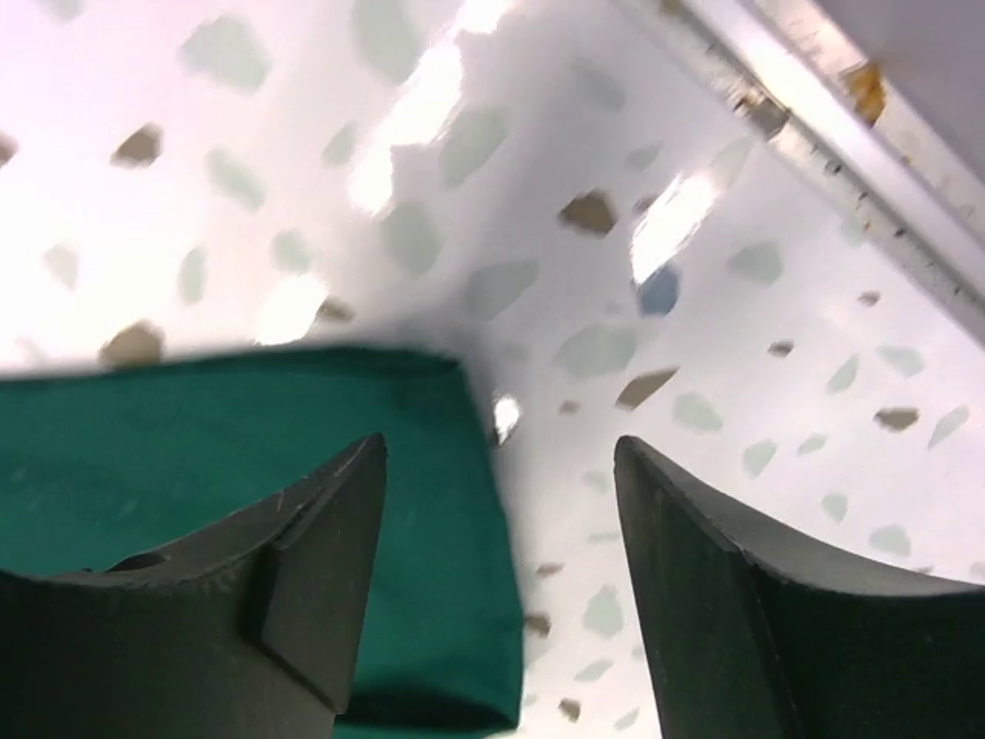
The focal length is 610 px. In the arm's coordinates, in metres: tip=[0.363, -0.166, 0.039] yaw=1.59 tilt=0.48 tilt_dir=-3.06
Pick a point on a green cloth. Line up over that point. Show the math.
Green cloth: pixel (120, 462)
Going straight down, the gripper lands at: (503, 404)
Gap right in the image ≈ -0.116 m
Gap up in the image ≈ -0.020 m
Image right, in the arm's axes = (cos(yaw), sin(yaw)) = (cos(1.59), sin(1.59)) = (-0.019, 1.000)
Image up, in the arm's axes = (-sin(yaw), cos(yaw)) = (-1.000, -0.019)
Move = gap right × image right + gap up × image up = -0.116 × (-0.019, 1.000) + (-0.020) × (-1.000, -0.019) = (0.022, -0.116) m
Goal = tip + move = (0.363, -0.166) + (0.022, -0.116) = (0.385, -0.282) m
Length of the move = √(0.022² + (-0.116)²) = 0.118 m
Already lined up (within 0.02 m)? 0.118 ≥ 0.02, so no
